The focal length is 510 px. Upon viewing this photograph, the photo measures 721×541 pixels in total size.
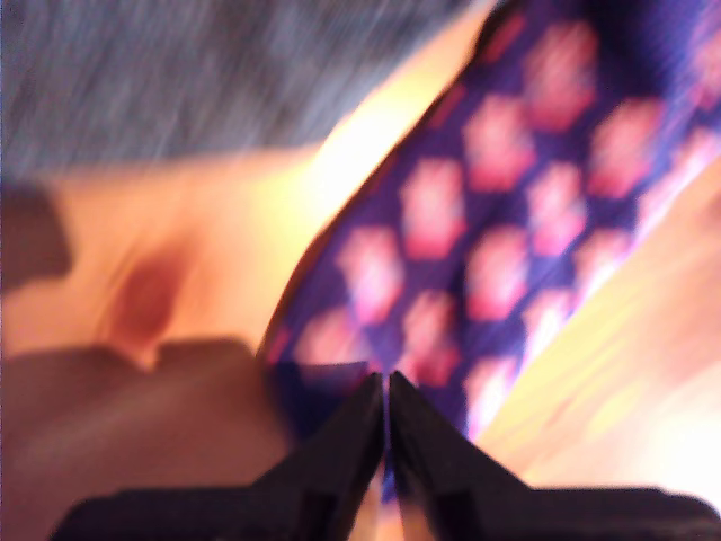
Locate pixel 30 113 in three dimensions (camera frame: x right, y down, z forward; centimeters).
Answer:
(-8.7, -4.3, 13.0)

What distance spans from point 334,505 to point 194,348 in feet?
0.31

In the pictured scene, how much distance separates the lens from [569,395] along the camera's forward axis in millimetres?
197

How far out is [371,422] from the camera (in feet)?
0.34

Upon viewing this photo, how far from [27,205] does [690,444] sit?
10.18 inches

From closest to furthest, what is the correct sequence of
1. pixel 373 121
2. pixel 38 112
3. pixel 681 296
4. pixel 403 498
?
pixel 403 498 → pixel 38 112 → pixel 373 121 → pixel 681 296

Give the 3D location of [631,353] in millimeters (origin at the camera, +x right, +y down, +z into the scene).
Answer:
(102, 29, 202)

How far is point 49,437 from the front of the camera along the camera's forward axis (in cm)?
14.4

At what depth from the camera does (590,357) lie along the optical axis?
0.645 feet

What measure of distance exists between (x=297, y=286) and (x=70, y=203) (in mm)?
65

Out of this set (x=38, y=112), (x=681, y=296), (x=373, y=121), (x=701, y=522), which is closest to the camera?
(x=701, y=522)

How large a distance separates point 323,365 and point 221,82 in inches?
3.40

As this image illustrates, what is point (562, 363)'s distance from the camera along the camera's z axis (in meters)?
0.19

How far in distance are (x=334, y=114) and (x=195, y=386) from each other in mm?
92

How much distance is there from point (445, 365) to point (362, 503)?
0.247ft

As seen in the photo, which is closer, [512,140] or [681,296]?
[512,140]

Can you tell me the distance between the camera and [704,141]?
18.9cm

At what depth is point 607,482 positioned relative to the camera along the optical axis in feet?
0.69

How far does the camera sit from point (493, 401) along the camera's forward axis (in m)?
0.17

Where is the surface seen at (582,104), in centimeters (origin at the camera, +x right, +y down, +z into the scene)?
(6.9, -5.8, 16.8)

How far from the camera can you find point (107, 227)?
140 mm

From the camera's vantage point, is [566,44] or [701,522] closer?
[701,522]

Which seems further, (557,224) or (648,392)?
(648,392)
